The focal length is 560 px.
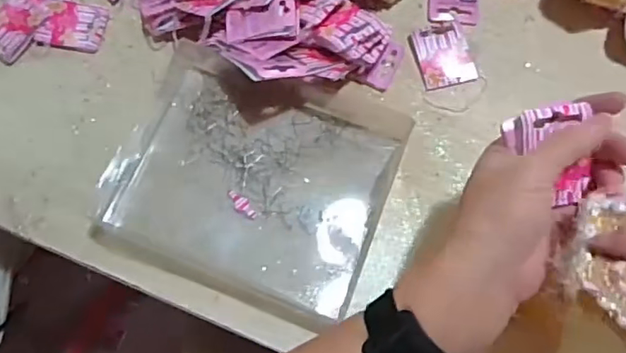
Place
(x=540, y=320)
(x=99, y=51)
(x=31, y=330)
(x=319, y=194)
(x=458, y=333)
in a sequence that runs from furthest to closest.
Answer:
(x=31, y=330) → (x=99, y=51) → (x=319, y=194) → (x=540, y=320) → (x=458, y=333)

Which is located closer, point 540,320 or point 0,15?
point 540,320

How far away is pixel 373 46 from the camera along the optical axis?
0.469 meters

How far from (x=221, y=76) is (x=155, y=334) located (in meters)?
0.834

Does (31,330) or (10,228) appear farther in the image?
(31,330)

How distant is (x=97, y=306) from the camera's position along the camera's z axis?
1075 millimetres

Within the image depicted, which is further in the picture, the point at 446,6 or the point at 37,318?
the point at 37,318

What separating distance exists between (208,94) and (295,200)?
4.92 inches

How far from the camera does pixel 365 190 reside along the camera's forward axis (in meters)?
0.461

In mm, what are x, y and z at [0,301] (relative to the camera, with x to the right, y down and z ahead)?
(-352, 140, 622)

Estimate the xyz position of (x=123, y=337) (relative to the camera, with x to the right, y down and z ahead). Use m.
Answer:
(-0.384, 0.327, 1.129)

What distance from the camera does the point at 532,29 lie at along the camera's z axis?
20.20 inches

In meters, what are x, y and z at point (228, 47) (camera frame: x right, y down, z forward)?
(-0.069, -0.106, 0.456)

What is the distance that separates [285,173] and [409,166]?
10.4cm

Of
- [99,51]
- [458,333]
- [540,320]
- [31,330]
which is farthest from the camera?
[31,330]

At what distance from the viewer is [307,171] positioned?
0.471 m

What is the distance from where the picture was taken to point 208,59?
498 mm

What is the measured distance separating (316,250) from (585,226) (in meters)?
0.203

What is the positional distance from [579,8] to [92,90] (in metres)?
0.448

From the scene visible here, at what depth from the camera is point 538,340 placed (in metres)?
0.416

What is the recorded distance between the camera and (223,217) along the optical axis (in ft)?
1.499

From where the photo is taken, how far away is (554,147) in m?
0.312

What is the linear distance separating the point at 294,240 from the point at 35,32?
30.4 cm
